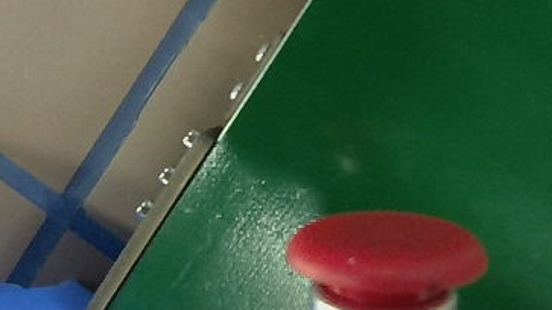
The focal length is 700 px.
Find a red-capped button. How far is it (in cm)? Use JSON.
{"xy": [380, 263], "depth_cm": 13.9}
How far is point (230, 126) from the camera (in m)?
0.215
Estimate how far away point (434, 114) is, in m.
0.211
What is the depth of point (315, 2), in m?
0.208
